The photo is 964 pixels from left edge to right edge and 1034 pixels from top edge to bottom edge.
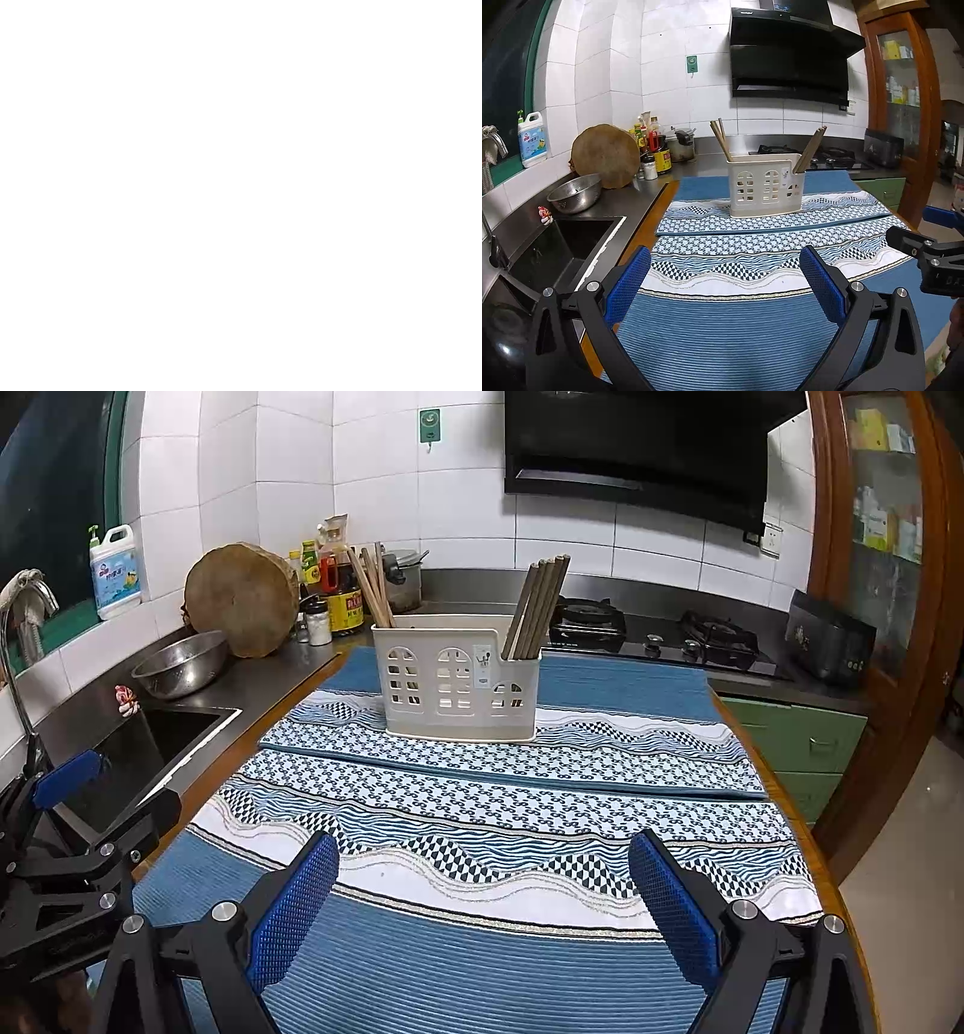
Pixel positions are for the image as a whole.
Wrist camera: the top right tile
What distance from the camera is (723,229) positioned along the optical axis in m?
0.415

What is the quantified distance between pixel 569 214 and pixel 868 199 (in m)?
1.084

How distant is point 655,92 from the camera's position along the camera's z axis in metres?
1.080

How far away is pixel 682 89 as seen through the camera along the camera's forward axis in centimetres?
108.4

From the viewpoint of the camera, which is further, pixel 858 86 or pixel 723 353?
pixel 858 86

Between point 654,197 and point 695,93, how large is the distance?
2.708 ft

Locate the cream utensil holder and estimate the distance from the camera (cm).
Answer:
[765,187], 42.6 cm

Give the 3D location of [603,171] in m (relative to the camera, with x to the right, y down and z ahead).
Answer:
(-0.553, -0.104, 0.713)

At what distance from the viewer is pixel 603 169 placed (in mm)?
710

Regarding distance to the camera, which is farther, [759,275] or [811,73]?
[811,73]

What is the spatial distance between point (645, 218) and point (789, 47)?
1.300m

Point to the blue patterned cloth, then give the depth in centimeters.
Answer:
(738,331), 20.2 centimeters

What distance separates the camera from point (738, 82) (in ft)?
3.409

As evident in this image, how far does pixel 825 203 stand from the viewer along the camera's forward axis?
1.605ft

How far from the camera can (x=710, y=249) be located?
0.364m

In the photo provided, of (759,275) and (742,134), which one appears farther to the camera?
(742,134)

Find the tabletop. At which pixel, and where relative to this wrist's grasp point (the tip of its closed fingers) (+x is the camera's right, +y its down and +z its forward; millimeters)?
(650, 220), offset (-207, 37, 358)

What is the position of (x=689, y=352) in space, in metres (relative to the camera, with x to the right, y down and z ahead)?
(-0.046, 0.204, 0.172)

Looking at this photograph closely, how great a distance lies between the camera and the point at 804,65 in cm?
95.1

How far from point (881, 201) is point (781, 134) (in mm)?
838
